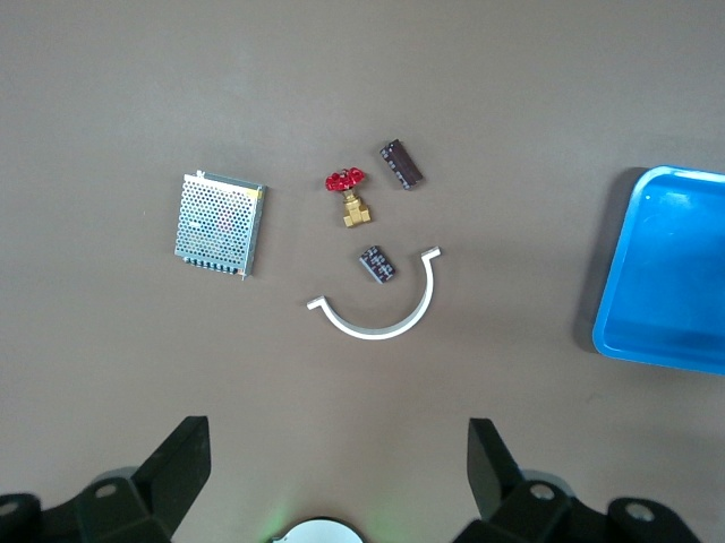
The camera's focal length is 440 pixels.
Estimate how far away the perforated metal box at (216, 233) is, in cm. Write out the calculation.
Physical size ~ 12.6 cm
Opposite edges: (210, 268), (226, 178)
Size in the image = sqrt((226 - 210)**2 + (268 - 178)**2) = 91 px
Distance = focal length * physical size / size in the image = 440 * 12.6 / 91 = 60.9 cm
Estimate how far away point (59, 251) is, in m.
0.64
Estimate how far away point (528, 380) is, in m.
0.65
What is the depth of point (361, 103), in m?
0.58
